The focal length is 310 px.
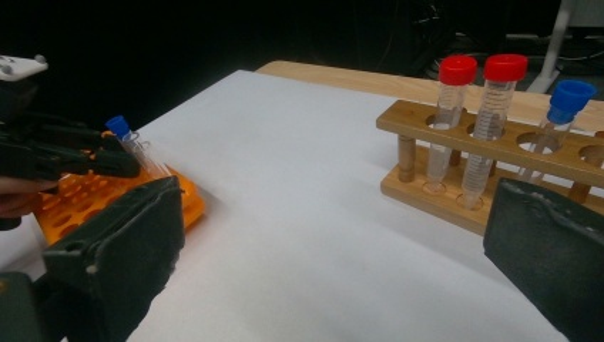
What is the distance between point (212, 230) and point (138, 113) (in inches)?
36.65

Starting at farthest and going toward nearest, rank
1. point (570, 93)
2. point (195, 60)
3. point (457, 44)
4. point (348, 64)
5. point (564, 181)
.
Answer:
point (457, 44)
point (348, 64)
point (195, 60)
point (564, 181)
point (570, 93)

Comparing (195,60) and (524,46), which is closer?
(195,60)

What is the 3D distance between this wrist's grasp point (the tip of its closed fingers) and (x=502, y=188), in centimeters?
5.5

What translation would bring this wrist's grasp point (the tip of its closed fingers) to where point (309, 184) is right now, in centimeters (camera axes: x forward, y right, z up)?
(22.0, 0.0, -0.9)

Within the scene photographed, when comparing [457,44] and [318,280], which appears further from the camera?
[457,44]

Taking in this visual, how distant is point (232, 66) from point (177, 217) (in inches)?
56.10

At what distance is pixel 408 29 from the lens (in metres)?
1.476

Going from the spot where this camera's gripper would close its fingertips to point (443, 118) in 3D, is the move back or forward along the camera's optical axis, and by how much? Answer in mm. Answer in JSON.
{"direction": "forward", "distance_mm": 102}

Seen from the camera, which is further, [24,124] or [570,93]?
[24,124]

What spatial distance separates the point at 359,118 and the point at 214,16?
1.091 meters

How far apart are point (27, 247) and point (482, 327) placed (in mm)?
465

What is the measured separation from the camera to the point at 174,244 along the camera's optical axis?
0.257ft

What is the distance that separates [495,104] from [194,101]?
513 mm

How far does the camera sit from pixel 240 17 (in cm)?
136.4

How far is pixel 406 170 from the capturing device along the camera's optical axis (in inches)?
10.75

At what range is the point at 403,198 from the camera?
28.2cm

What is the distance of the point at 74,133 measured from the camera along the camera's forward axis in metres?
0.302

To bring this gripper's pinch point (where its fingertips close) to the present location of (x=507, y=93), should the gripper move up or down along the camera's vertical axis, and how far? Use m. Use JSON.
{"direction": "up", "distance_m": 0.053}

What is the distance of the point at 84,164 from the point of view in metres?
0.273

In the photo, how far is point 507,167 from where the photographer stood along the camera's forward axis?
28.2 cm

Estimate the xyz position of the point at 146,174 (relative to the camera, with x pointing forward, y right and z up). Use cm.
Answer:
(32.7, -16.5, -0.4)

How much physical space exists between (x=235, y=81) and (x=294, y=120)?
228 mm

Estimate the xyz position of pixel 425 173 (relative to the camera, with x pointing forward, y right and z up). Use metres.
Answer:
(0.286, 0.114, -0.003)

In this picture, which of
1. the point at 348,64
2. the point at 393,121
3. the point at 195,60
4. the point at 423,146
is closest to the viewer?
the point at 393,121

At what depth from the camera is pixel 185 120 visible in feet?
1.732

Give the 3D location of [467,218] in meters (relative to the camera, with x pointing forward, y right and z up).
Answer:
(0.242, 0.130, -0.038)
